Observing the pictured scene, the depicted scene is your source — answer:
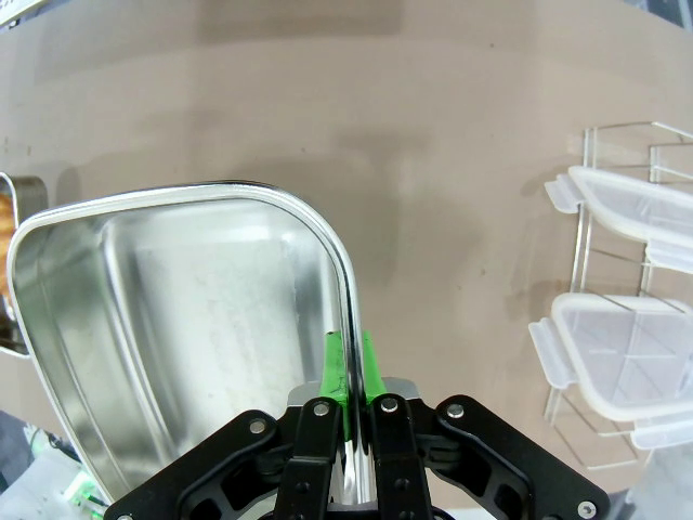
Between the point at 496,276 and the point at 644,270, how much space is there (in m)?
0.175

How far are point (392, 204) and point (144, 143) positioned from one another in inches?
9.84

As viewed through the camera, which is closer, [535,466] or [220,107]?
[535,466]

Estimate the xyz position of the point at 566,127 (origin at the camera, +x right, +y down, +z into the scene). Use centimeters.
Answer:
(20.6, -13.3, 31.1)

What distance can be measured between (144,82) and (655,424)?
0.527 metres

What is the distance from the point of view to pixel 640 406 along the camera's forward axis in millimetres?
204

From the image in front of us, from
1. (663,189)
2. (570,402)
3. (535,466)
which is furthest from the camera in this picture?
(570,402)

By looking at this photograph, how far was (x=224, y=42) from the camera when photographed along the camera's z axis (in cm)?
31.6

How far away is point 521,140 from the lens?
0.319 metres

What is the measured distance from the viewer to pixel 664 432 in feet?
0.625

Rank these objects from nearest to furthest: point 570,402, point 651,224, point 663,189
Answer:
point 651,224 < point 663,189 < point 570,402

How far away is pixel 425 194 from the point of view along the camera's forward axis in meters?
0.336

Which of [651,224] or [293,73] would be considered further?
[293,73]

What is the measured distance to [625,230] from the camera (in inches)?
8.05

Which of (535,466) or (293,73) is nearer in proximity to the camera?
(535,466)

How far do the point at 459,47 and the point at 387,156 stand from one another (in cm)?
12.4

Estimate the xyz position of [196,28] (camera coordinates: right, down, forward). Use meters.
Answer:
(-0.146, -0.234, 0.314)

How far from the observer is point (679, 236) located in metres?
0.189

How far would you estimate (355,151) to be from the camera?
13.07 inches

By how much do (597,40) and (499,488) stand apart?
0.409 meters

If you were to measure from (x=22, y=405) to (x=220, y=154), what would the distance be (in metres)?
0.514

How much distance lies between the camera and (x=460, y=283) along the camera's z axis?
350 millimetres

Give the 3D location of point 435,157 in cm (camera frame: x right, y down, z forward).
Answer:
(7.8, -9.7, 32.8)
